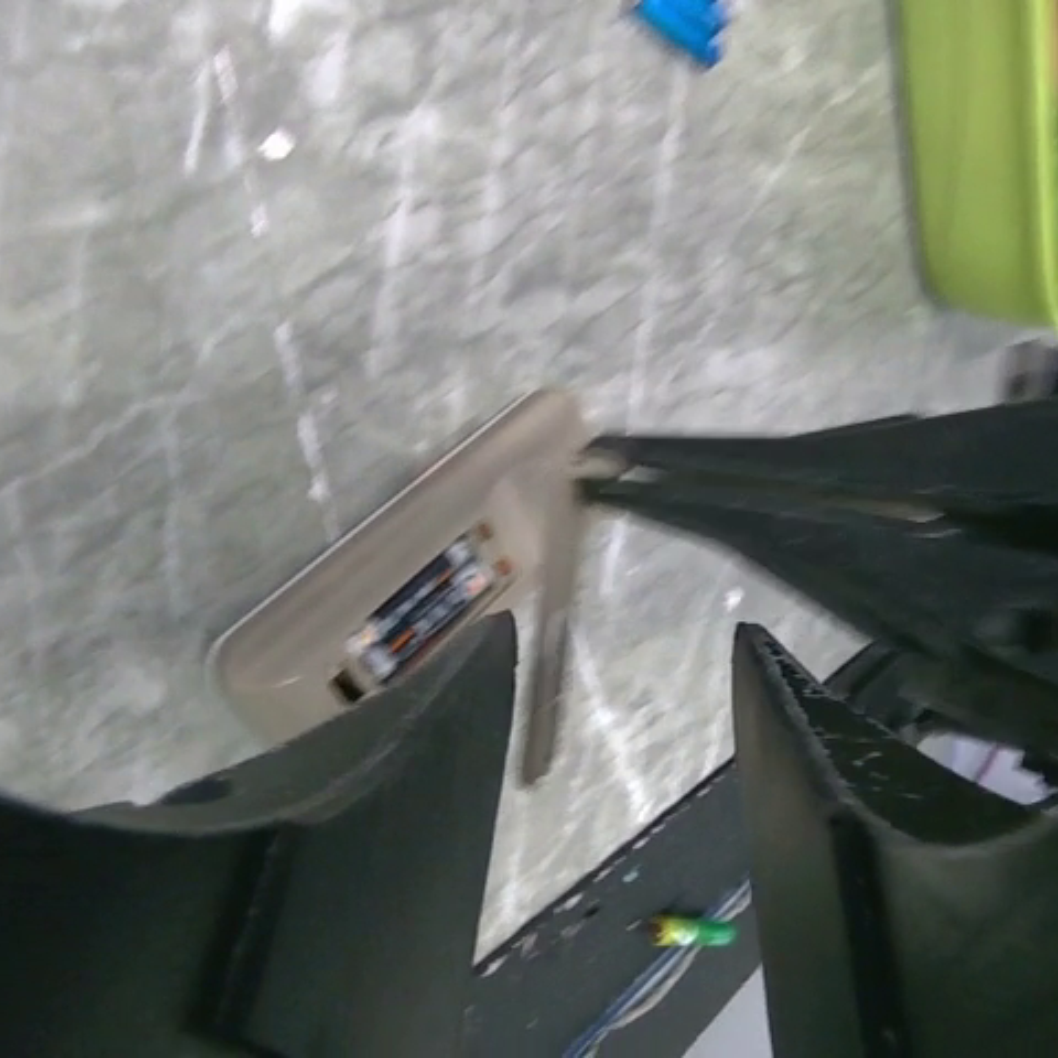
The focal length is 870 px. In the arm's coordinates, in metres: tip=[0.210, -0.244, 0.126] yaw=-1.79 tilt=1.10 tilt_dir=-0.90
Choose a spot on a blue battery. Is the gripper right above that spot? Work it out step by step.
Blue battery: pixel (693, 38)
Going straight down, the gripper lands at: (323, 573)
Error right in the image ≈ 0.145 m
Error up in the image ≈ 0.175 m
Image right, in the arm's axes = (cos(yaw), sin(yaw)) = (cos(-1.79), sin(-1.79)) = (-0.217, -0.976)
Image up, in the arm's axes = (-sin(yaw), cos(yaw)) = (0.976, -0.217)
Move = error right * image right + error up * image up = 0.145 * (-0.217, -0.976) + 0.175 * (0.976, -0.217) = (0.139, -0.179) m
Target = tip + move = (0.210, -0.244) + (0.139, -0.179) = (0.349, -0.423) m
Distance to move = sqrt(0.139^2 + (-0.179)^2) = 0.227 m
Lined up (within 0.02 m)? 0.227 >= 0.02, so no
